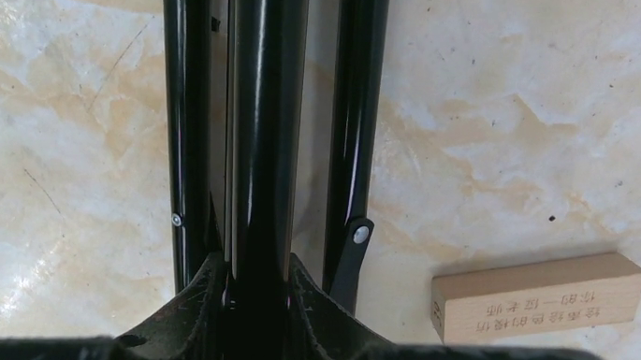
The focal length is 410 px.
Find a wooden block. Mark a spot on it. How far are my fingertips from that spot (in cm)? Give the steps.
Where the fingertips would meet: pixel (257, 257), depth ≈ 14.9 cm
Wooden block: pixel (572, 293), depth ≈ 15.4 cm
Ahead = object depth - fingertip depth = 15.4 - 14.9 = 0.5 cm
Right of the fingertips ≈ 12.1 cm
Down from the fingertips ≈ 1.5 cm
Straight-line distance = sqrt(ahead^2 + right^2 + down^2) = sqrt(0.5^2 + 12.1^2 + 1.5^2) = 12.2 cm
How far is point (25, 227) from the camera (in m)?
0.157
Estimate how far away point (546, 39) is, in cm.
12.7
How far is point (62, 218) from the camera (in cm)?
15.5
